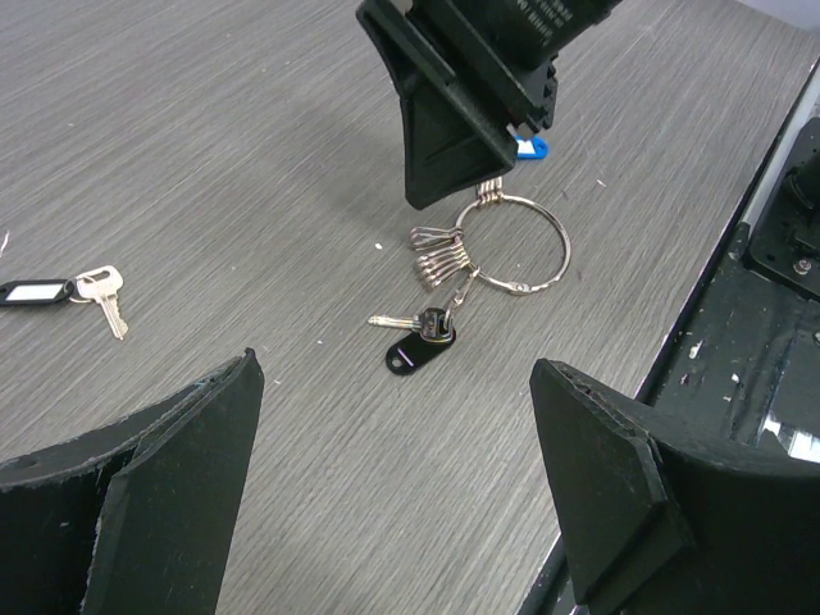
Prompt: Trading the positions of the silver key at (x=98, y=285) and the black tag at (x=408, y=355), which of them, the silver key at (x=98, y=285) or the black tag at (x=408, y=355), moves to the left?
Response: The black tag.

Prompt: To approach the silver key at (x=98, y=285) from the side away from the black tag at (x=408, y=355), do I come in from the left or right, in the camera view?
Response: Left.

